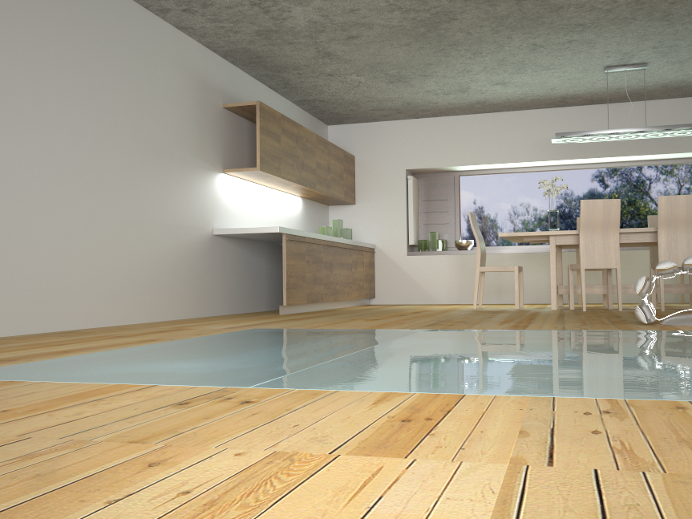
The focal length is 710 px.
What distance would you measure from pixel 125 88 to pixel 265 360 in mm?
3429

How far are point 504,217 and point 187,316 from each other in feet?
16.1

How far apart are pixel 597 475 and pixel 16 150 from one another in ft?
13.5

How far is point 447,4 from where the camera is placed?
5524 mm

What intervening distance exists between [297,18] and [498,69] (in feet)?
7.93

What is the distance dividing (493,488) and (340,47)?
6.03m

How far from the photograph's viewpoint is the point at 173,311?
5.88 metres

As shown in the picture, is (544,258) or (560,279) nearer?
(560,279)

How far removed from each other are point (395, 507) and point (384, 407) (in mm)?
704

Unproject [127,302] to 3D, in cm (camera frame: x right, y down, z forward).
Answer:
(-161, 32, 529)

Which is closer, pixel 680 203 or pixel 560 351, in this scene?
pixel 560 351

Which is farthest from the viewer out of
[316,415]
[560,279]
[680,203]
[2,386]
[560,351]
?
[560,279]

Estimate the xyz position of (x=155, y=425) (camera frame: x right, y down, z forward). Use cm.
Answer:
(-38, 33, 143)

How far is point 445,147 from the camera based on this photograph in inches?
364

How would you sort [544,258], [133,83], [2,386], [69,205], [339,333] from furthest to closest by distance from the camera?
[544,258]
[133,83]
[69,205]
[339,333]
[2,386]

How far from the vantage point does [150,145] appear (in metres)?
5.61

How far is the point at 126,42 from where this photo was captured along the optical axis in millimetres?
5335

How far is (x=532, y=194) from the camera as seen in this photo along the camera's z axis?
9.31 m

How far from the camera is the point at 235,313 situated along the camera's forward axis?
695 cm

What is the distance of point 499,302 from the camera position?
8971mm

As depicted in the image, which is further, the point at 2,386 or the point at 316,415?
the point at 2,386

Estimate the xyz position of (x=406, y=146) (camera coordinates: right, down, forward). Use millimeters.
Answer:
(799, -1500, 9403)

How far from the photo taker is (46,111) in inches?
178
